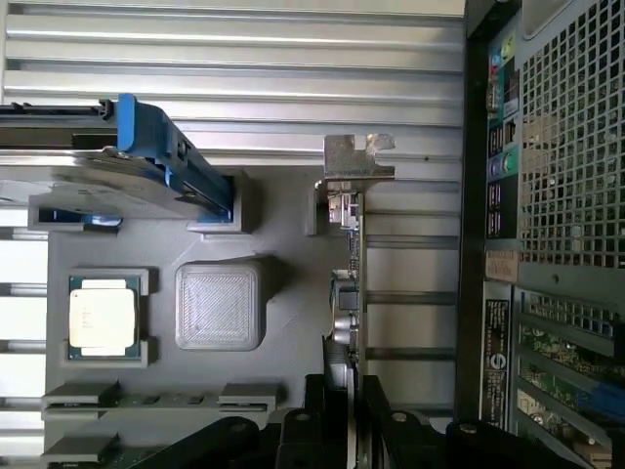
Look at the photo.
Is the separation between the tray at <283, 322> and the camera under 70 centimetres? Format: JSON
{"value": true}
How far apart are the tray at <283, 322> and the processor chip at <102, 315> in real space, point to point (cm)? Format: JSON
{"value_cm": 11.9}
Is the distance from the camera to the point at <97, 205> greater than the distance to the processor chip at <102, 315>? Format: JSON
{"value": false}
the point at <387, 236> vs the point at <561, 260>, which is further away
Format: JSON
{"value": "point at <387, 236>"}
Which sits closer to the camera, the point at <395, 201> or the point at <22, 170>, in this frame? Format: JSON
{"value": "point at <22, 170>"}
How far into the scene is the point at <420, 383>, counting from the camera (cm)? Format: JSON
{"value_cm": 27.1}
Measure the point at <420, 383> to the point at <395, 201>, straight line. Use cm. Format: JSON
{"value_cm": 13.0}
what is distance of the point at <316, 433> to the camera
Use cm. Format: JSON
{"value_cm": 8.9}
